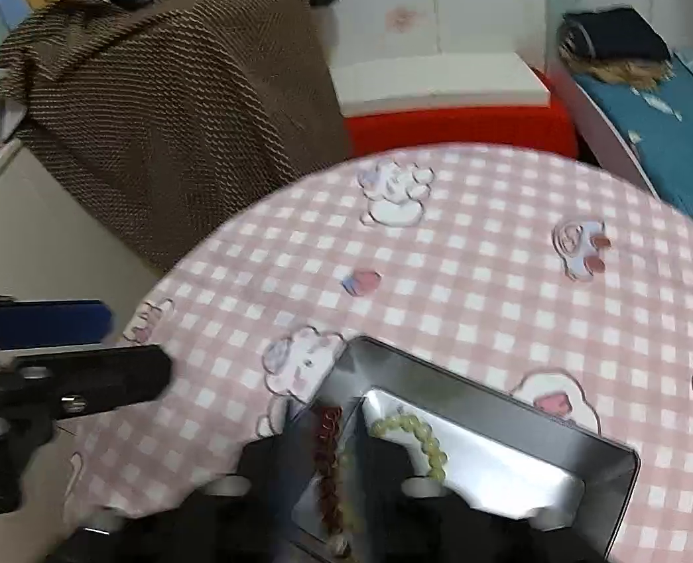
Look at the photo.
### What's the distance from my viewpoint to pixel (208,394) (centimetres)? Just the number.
25.1

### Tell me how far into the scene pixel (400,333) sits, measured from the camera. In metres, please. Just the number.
0.255

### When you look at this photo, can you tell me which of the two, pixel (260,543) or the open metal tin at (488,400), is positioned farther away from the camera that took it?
open metal tin at (488,400)

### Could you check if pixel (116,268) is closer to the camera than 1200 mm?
Yes

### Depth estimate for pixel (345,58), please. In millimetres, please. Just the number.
1219

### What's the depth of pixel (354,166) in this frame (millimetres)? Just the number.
361

